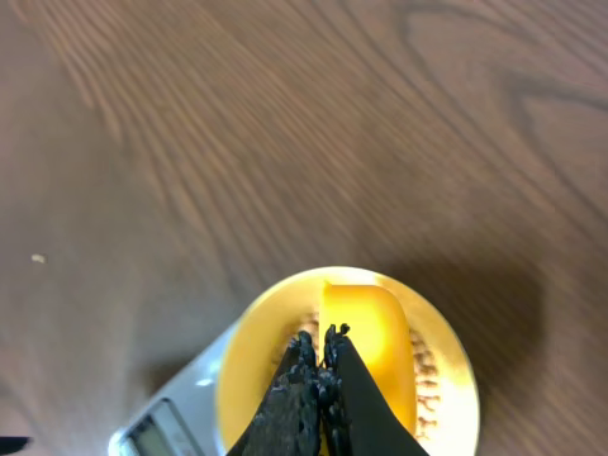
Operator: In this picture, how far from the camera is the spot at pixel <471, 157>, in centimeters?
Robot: Roughly 28.5cm.
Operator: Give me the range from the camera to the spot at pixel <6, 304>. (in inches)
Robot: Somewhere near 14.0in.
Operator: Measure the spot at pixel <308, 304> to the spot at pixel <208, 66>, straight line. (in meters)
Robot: Roughly 0.249m.
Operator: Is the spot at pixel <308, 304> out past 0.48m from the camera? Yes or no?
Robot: no
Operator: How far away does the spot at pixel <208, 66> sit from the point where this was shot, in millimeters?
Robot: About 367mm from the camera.
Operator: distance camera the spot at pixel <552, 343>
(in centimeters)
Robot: Maybe 24.4cm.
